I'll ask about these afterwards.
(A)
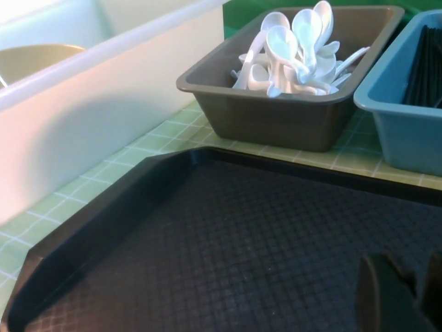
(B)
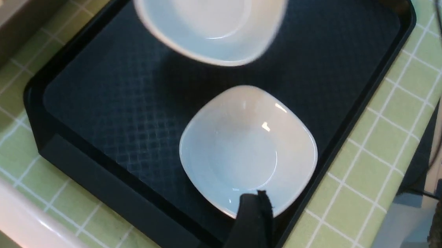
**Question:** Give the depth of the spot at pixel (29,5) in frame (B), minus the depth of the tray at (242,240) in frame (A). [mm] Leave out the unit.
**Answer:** -90

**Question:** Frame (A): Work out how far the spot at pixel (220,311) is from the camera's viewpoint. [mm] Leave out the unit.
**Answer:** 351

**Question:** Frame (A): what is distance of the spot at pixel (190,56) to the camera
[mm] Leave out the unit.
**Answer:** 650

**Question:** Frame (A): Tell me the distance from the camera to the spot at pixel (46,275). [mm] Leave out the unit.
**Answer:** 405

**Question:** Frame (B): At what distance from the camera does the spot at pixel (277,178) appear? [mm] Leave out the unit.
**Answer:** 356

